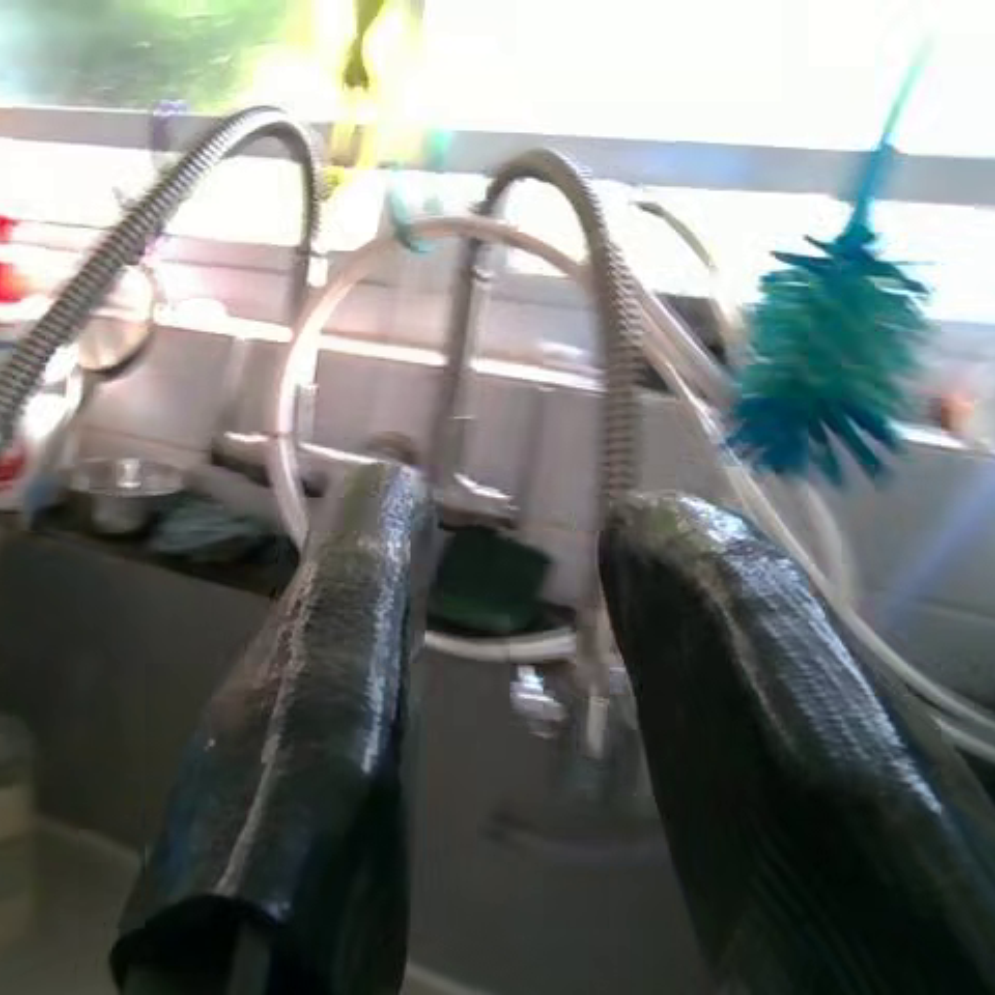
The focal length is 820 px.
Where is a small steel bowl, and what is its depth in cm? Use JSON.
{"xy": [127, 492], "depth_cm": 52.6}
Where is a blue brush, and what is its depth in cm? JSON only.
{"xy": [840, 326], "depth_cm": 27.0}
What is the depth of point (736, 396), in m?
0.285
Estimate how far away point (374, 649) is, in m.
0.063
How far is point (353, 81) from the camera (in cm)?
46.8
